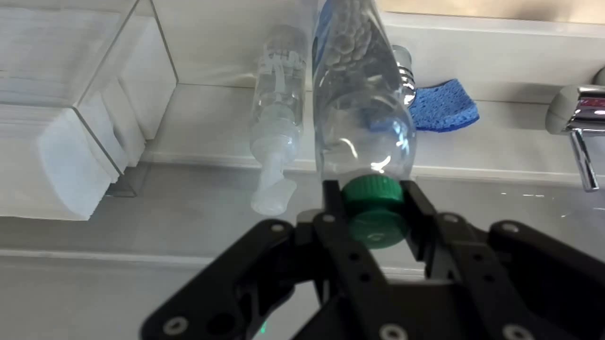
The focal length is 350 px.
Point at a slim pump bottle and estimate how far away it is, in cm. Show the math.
Location: (279, 108)
Opposite edges: (251, 118), (302, 122)
Size in pixels = sqrt((302 - 251)**2 + (122 - 118)**2) = 51 px
True size ~ 4.5 cm
Distance from the camera = focal length * true size / size in pixels = 350 * 4.5 / 51 = 30.9 cm
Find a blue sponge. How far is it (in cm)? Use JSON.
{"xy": [444, 106], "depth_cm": 36.5}
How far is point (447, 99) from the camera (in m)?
0.373
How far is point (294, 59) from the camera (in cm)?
34.4
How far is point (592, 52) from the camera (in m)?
0.360
